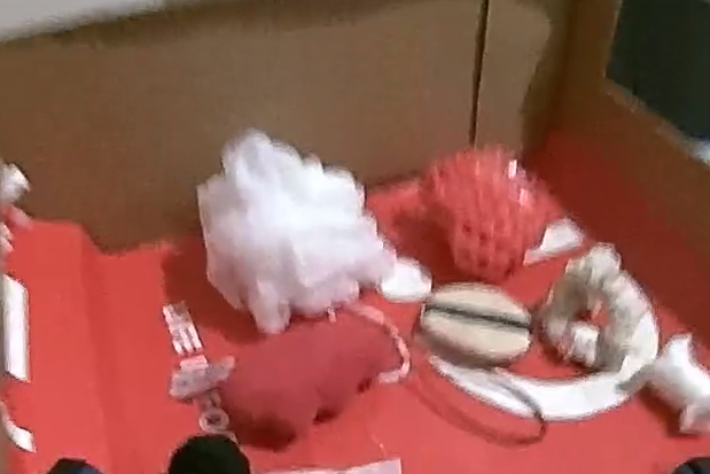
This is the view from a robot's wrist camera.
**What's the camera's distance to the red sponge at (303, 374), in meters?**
The camera is 0.286 meters from the red sponge at (303, 374).

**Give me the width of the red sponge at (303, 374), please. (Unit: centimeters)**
My estimate is 4.0 centimeters.

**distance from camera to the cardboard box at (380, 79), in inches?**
15.2 inches from the camera.

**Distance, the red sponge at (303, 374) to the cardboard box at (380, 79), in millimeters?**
About 183 millimeters apart.

